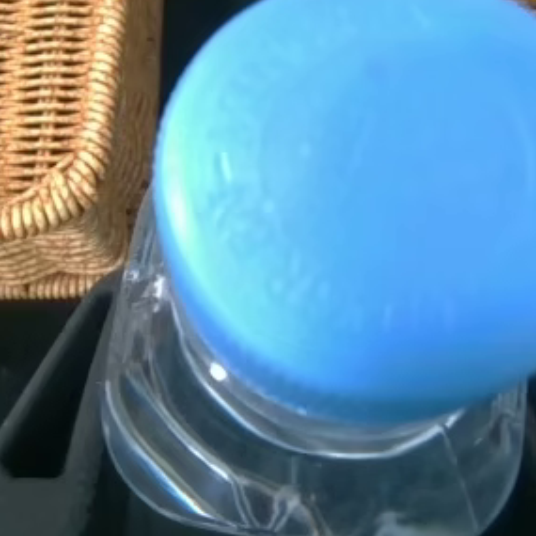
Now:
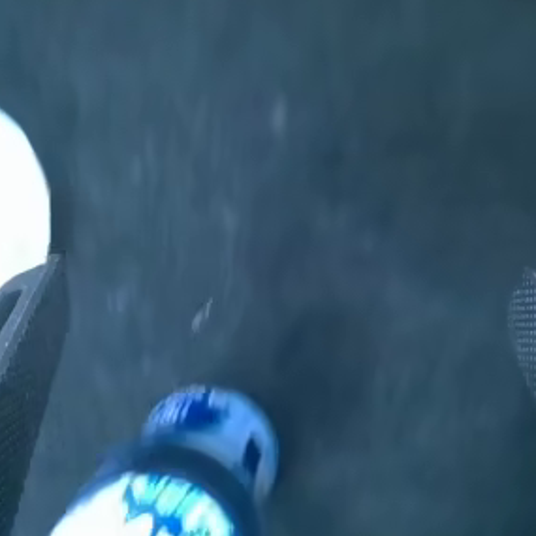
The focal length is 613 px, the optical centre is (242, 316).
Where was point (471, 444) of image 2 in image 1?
out of view
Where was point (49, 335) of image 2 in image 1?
on the gripper
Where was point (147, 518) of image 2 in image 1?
out of view
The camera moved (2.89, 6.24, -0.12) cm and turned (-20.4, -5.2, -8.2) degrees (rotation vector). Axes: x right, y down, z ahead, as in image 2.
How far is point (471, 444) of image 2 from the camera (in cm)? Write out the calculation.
Same point in image 1: out of view, so can't triangulate
Depth by eye ≈ 20.8 cm
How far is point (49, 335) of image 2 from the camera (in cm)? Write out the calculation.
Same point in image 1: it moves with the camera, so can't triangulate
Depth by eye ≈ 11.6 cm
